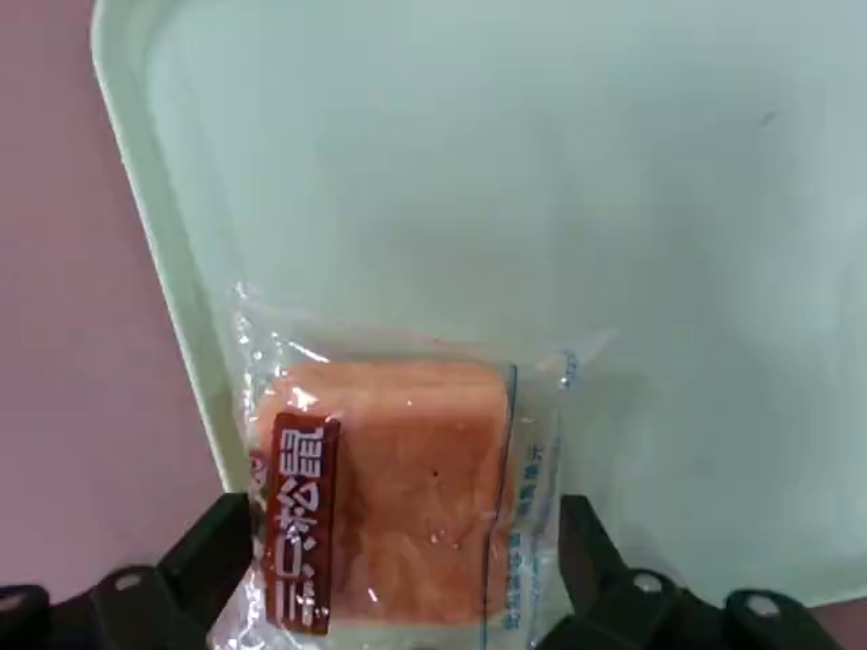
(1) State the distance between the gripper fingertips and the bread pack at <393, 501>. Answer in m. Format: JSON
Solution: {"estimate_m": 0.013}
